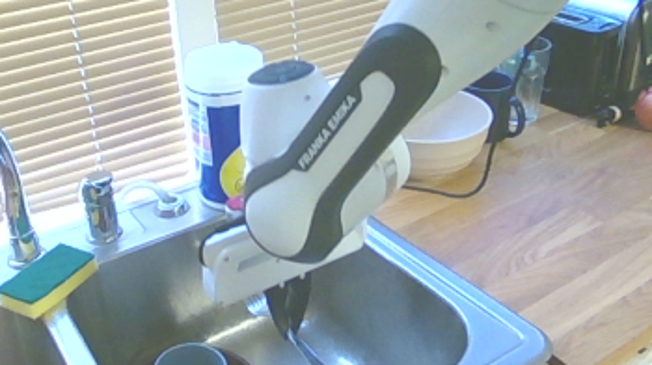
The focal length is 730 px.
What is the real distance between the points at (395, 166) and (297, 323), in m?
0.289
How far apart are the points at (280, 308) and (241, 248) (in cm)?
12.1
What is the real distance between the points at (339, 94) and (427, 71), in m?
0.071
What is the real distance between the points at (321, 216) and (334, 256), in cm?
26.5
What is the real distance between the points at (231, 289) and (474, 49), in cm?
40.3
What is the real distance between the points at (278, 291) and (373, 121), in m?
0.358
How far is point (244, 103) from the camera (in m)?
0.725
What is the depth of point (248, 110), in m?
0.720
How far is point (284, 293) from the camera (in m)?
0.837
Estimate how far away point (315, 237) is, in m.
0.607
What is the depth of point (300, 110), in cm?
70.2
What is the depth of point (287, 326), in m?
0.862
